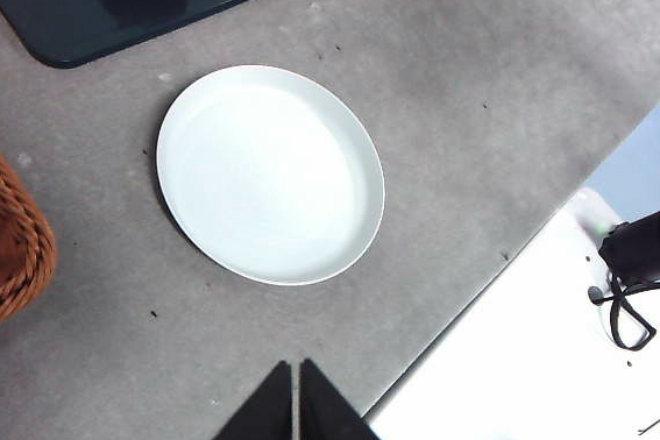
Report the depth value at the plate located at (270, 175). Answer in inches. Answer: 16.8 in
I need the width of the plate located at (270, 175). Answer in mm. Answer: 188 mm
